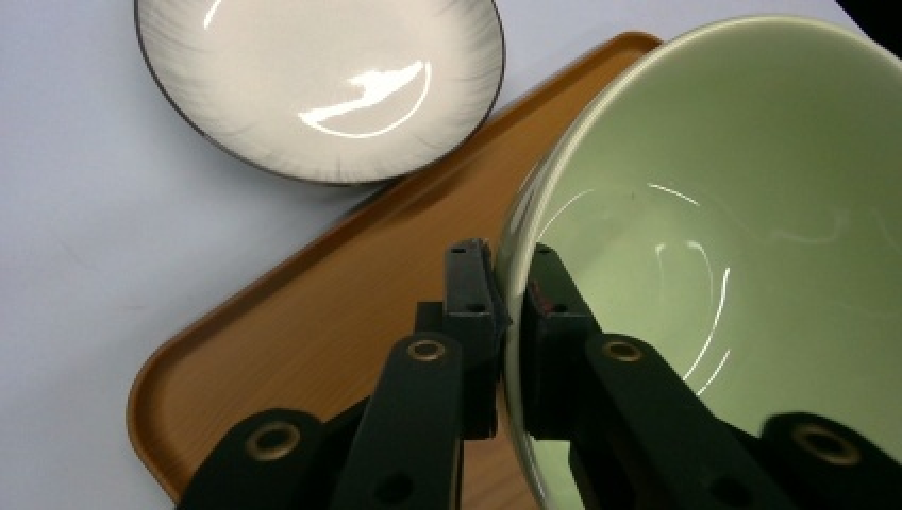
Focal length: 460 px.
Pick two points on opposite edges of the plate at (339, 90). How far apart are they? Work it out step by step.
Real span ~ 16.1 cm
Edge pixels: (164, 92), (496, 92)
Span in the image = 496 - 164 = 332 px
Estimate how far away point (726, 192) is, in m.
0.165
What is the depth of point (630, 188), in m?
0.164
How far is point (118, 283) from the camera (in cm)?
20.9
